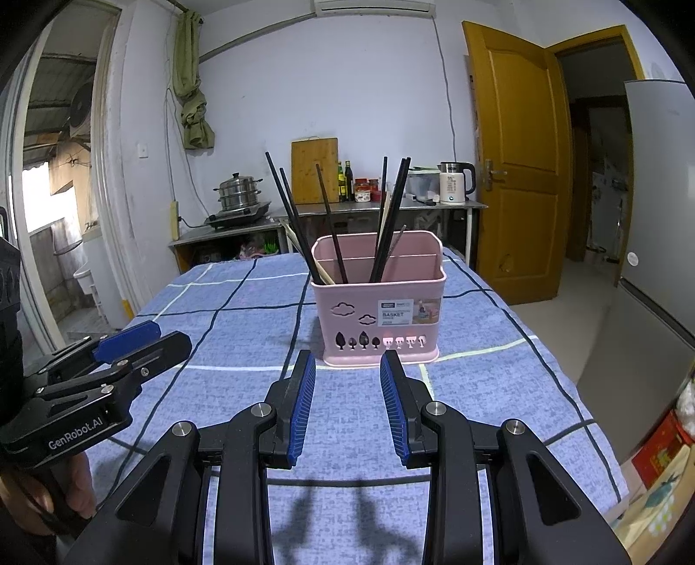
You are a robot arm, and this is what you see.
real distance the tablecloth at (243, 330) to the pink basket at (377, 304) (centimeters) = 24
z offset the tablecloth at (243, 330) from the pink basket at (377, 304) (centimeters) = 13
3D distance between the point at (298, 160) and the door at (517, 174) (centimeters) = 142
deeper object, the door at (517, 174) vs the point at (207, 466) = door at (517, 174)
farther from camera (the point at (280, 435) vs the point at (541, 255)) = point at (541, 255)
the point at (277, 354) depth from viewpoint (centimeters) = 35
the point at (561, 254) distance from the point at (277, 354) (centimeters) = 212
